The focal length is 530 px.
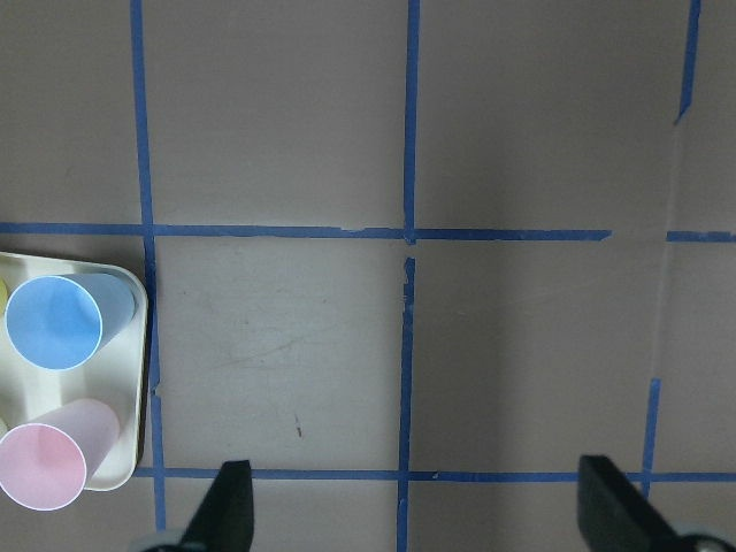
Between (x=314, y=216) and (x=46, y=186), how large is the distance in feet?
0.803

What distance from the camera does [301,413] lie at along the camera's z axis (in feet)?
1.699

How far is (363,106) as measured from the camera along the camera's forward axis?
1.554ft

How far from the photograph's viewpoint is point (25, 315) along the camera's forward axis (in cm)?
43.1

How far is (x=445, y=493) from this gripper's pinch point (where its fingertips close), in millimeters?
408

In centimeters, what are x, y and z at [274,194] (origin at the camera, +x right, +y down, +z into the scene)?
(-8.8, -7.6, 48.6)

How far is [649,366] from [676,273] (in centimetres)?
9.2

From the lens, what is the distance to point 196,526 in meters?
0.113

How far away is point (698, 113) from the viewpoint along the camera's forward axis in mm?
475

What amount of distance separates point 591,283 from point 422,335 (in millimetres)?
165

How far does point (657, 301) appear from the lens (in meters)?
0.502

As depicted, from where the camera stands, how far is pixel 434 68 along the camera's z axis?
469mm

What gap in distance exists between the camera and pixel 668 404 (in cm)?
51.8

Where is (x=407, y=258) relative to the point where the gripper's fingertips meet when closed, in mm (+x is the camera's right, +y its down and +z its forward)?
(21, -76, 334)

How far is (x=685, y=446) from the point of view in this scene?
20.65 inches

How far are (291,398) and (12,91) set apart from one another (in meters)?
0.374

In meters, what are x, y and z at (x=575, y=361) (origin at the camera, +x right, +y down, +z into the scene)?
(0.196, 0.080, 0.511)

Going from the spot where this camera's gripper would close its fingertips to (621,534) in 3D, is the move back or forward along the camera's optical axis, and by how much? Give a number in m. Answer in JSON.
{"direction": "back", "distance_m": 0.041}

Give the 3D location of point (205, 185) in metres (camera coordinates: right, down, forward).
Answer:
(-0.150, -0.084, 0.484)

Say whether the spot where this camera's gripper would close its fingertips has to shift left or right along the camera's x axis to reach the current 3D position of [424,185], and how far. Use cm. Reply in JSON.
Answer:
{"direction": "right", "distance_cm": 3.6}

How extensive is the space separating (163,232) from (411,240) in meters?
0.228

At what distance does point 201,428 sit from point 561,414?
1.150ft

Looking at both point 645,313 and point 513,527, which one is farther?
point 513,527
